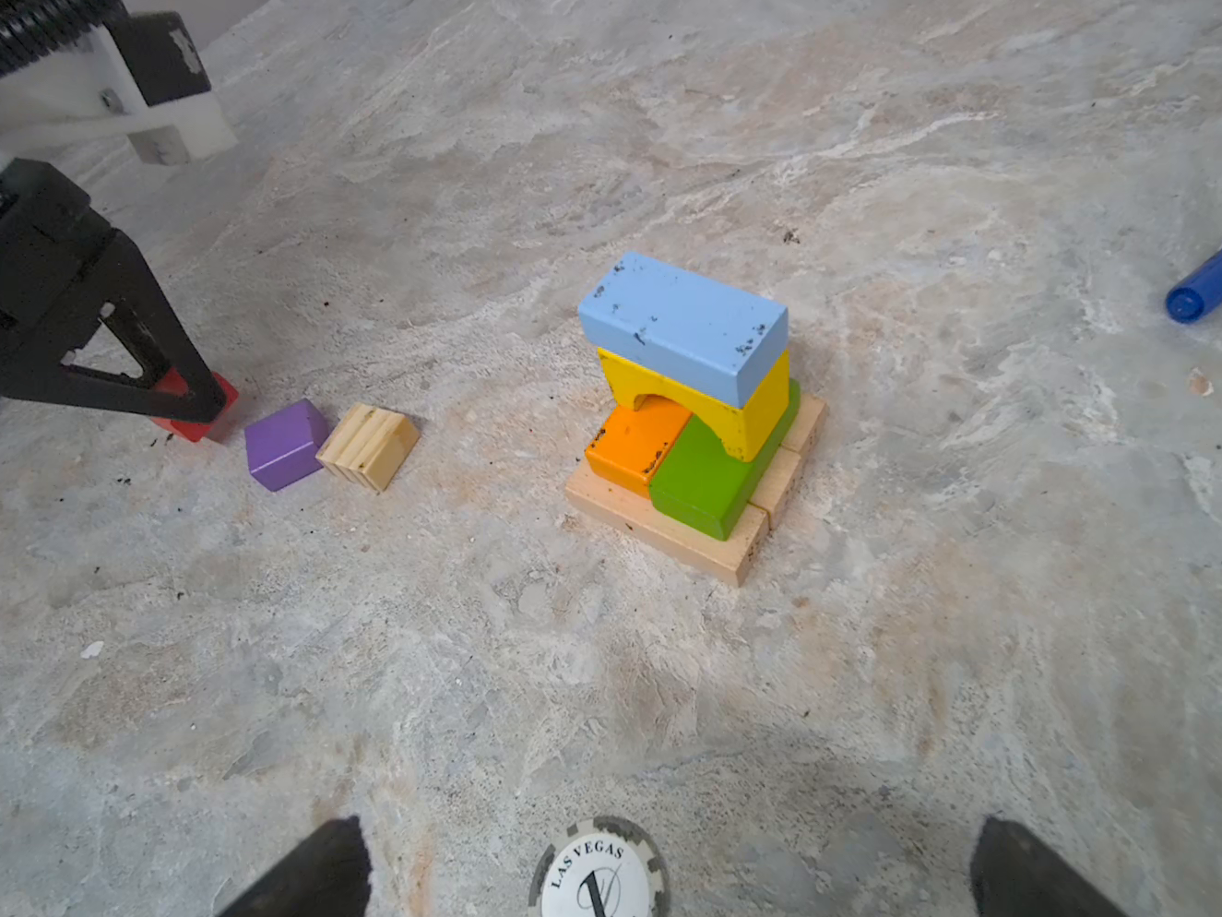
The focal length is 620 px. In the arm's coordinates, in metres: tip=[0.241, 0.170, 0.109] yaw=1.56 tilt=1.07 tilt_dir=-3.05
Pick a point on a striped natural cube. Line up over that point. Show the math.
Striped natural cube: pixel (368, 446)
Going straight down, the gripper lands at: (717, 903)
Error right in the picture ≈ -0.140 m
Error up in the picture ≈ 0.158 m
Picture right, in the arm's axes = (cos(yaw), sin(yaw)) = (cos(1.56), sin(1.56)) = (0.011, 1.000)
Picture up, in the arm's axes = (-sin(yaw), cos(yaw)) = (-1.000, 0.011)
Move = error right × picture right + error up × picture up = -0.140 × (0.011, 1.000) + 0.158 × (-1.000, 0.011) = (-0.160, -0.138) m
Goal = tip + move = (0.241, 0.170) + (-0.160, -0.138) = (0.081, 0.032) m
Length of the move = √((-0.160)² + (-0.138)²) = 0.211 m
Lined up before moving (within 0.02 m)? 0.211 ≥ 0.02, so no
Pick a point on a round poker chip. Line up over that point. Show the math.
Round poker chip: pixel (596, 911)
Going straight down, the gripper lands at: (717, 903)
Error right in the picture ≈ -0.035 m
Error up in the picture ≈ -0.001 m
Picture right, in the arm's axes = (cos(yaw), sin(yaw)) = (cos(1.56), sin(1.56)) = (0.011, 1.000)
Picture up, in the arm's axes = (-sin(yaw), cos(yaw)) = (-1.000, 0.011)
Move = error right × picture right + error up × picture up = -0.035 × (0.011, 1.000) + (-0.001) × (-1.000, 0.011) = (0.001, -0.035) m
Goal = tip + move = (0.241, 0.170) + (0.001, -0.035) = (0.242, 0.135) m
Length of the move = √(0.001² + (-0.035)²) = 0.035 m
Lined up before moving (within 0.02 m)? 0.035 ≥ 0.02, so no
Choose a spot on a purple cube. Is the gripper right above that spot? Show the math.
Purple cube: pixel (288, 434)
Going straight down, the gripper lands at: (717, 903)
Error right in the picture ≈ -0.181 m
Error up in the picture ≈ 0.169 m
Picture right, in the arm's axes = (cos(yaw), sin(yaw)) = (cos(1.56), sin(1.56)) = (0.011, 1.000)
Picture up, in the arm's axes = (-sin(yaw), cos(yaw)) = (-1.000, 0.011)
Move = error right × picture right + error up × picture up = -0.181 × (0.011, 1.000) + 0.169 × (-1.000, 0.011) = (-0.171, -0.179) m
Goal = tip + move = (0.241, 0.170) + (-0.171, -0.179) = (0.070, -0.009) m
Length of the move = √((-0.171)² + (-0.179)²) = 0.248 m
Lined up (within 0.02 m)? 0.248 ≥ 0.02, so no
